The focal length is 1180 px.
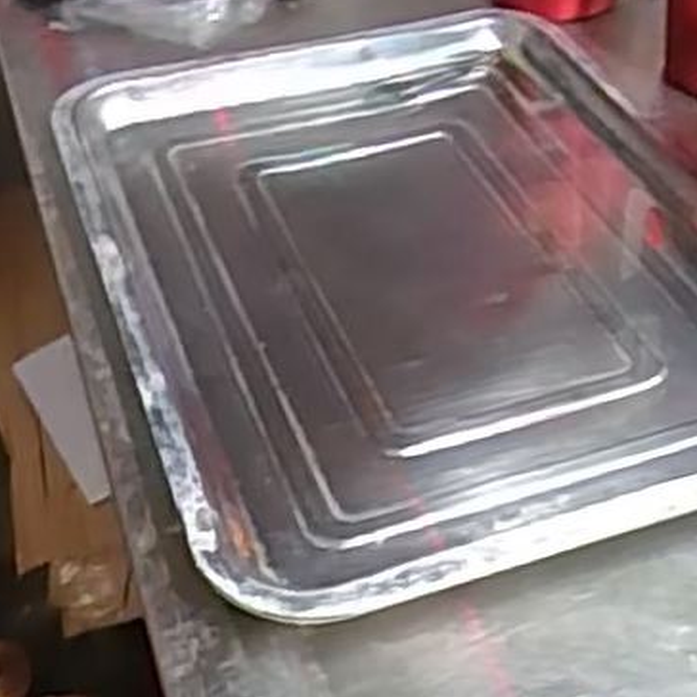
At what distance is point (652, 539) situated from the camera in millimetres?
379

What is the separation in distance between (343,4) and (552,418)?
0.367 meters

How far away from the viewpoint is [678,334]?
45.7 cm

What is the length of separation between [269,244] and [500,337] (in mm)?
115

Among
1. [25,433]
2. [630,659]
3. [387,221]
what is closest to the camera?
[630,659]

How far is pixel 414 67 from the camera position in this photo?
24.42 inches

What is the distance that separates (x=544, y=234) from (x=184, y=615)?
0.245m

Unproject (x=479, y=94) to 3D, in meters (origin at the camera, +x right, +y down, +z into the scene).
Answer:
(0.066, -0.127, 0.602)

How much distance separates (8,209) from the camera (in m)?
1.583

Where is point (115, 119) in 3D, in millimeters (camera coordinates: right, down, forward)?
(-111, -109, 584)

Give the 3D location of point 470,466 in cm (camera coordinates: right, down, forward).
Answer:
(4.2, 4.1, 40.4)

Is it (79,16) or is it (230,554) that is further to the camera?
(79,16)

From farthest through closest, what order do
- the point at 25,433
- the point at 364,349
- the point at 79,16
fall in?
1. the point at 25,433
2. the point at 79,16
3. the point at 364,349

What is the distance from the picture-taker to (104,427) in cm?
42.5

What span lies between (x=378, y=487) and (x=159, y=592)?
8.3 cm

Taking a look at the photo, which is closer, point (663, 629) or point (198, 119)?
point (663, 629)

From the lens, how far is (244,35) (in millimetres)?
671

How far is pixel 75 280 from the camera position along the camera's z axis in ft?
1.610

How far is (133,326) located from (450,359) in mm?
119

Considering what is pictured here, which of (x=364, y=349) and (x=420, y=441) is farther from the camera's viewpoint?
(x=364, y=349)

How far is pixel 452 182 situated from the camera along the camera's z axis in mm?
545

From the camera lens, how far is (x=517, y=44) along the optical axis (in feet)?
2.027

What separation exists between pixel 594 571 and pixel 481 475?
5.3cm
